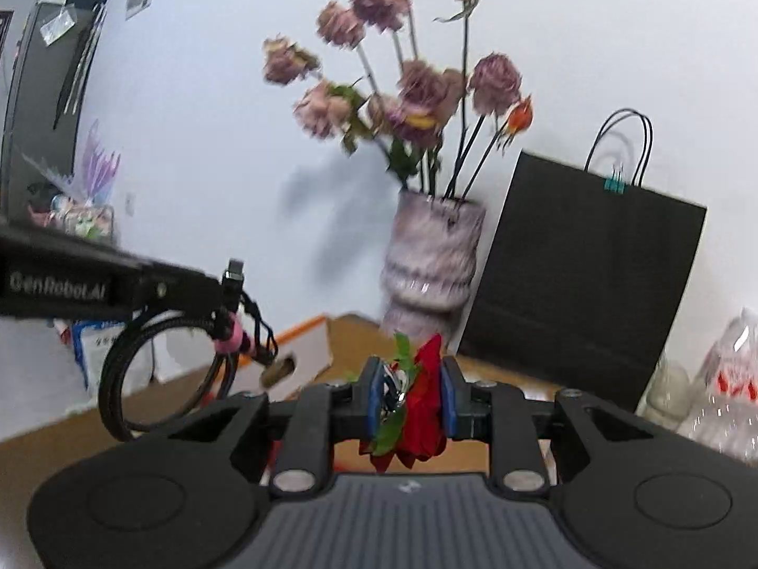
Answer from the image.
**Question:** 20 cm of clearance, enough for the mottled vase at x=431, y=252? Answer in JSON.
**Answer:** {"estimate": true}

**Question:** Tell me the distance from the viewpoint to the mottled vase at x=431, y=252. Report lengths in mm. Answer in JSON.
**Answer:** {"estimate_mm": 494}

